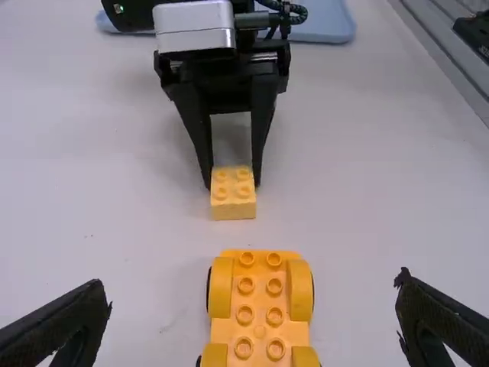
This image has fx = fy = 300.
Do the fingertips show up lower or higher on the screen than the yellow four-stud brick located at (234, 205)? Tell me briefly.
In the shot, the fingertips appear lower than the yellow four-stud brick located at (234, 205).
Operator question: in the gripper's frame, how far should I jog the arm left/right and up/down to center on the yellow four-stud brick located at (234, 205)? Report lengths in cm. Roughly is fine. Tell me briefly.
Shift 1cm left and 3cm down.
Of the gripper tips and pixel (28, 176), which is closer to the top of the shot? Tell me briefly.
Pixel (28, 176) is closer to the top edge than the gripper tips.
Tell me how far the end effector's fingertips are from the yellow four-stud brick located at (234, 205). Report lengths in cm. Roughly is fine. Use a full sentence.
From the fingertips, the distance to the yellow four-stud brick located at (234, 205) comes to 12cm.
